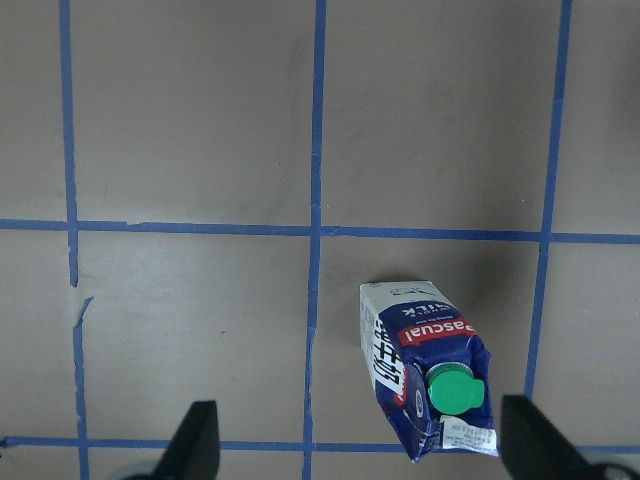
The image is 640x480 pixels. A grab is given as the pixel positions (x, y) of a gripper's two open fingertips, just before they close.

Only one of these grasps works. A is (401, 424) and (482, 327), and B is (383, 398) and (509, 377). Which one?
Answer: B

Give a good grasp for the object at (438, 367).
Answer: [[386, 425], [493, 371]]

